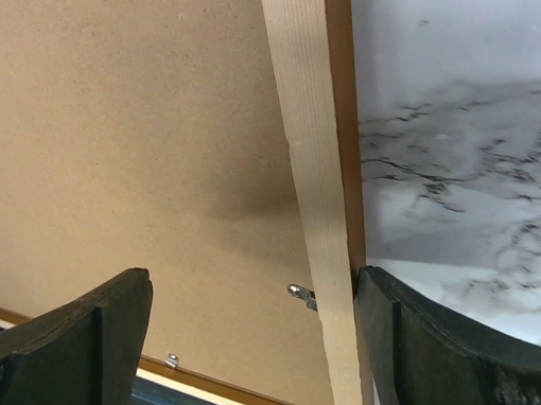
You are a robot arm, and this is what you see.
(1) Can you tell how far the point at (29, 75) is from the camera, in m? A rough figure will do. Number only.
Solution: 0.17
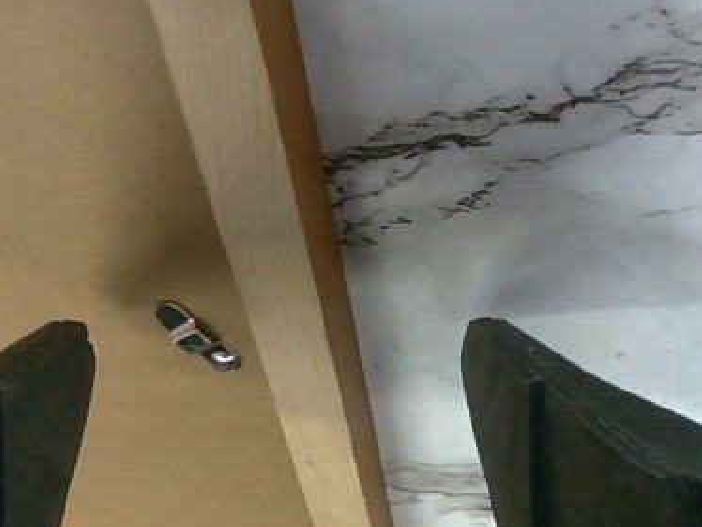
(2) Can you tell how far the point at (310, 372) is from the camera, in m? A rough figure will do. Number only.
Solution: 0.15
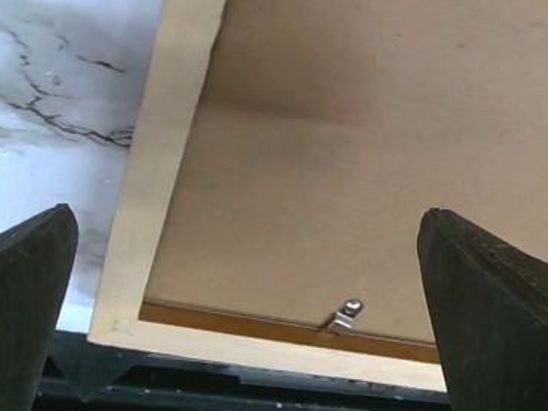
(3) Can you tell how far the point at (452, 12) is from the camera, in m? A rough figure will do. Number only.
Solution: 0.17
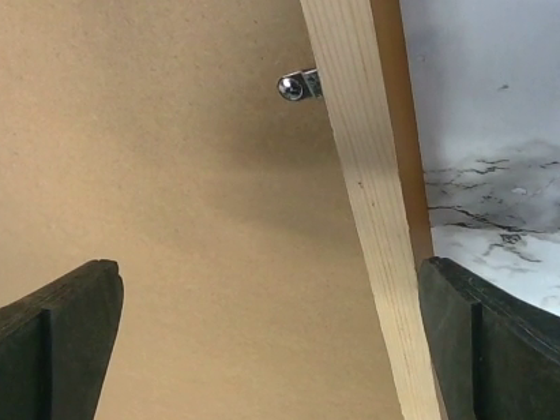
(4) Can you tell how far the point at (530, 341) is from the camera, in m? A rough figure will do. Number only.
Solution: 0.08
